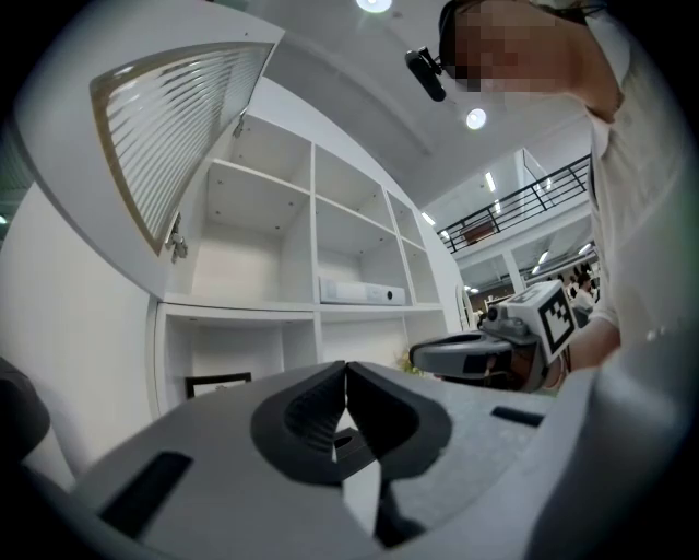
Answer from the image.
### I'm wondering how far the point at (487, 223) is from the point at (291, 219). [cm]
approx. 536.5 cm

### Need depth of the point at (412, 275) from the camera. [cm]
approx. 89.9 cm

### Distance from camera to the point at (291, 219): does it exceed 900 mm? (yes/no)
no

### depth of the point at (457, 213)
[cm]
approx. 527.5 cm

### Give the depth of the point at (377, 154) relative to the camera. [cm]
approx. 421.1 cm

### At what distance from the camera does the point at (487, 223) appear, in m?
approx. 3.679 m

